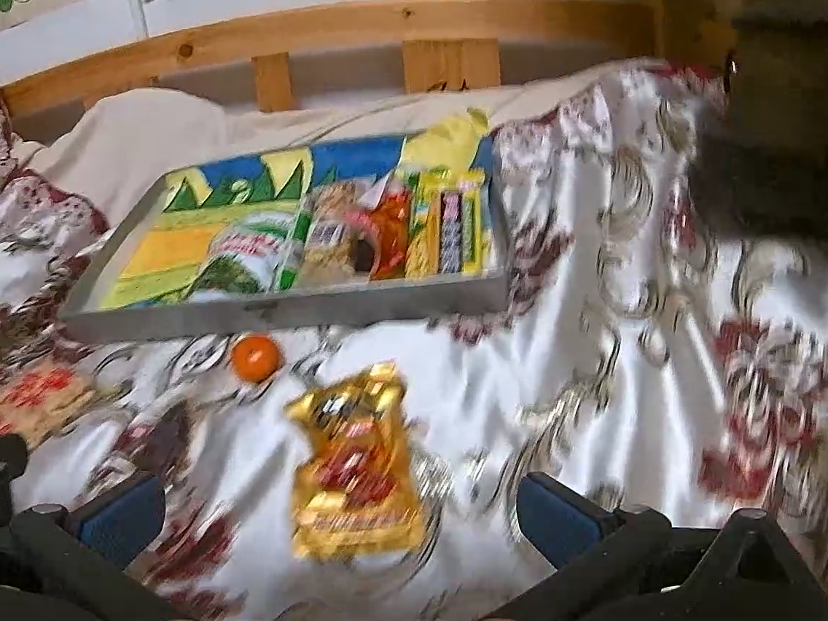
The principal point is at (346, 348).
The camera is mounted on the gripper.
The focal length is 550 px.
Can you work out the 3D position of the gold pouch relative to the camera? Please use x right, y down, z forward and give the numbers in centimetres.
(0.8, 6.1, 26.4)
